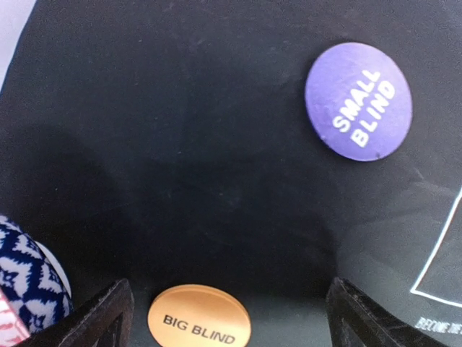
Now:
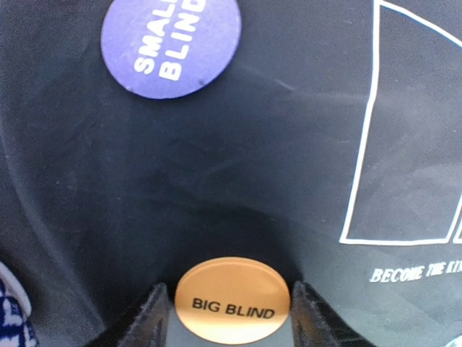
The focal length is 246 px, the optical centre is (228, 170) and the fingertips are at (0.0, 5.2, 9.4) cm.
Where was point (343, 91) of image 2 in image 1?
[447, 189]
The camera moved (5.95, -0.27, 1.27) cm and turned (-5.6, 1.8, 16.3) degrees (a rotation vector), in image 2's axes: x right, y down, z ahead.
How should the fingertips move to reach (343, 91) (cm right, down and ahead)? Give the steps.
In image 1: (447, 189)
Lens distortion: too large to triangulate
Estimated depth ~ 7.4 cm
Right of the camera ~ 3.9 cm
Down from the camera ~ -2.7 cm
From the fingertips = (right, down, depth) - fingertips = (3.9, -2.7, 7.4) - (0.0, 5.2, 9.4) = (3.9, -7.9, -2.0) cm
Would closing now pinch that exact spot? no
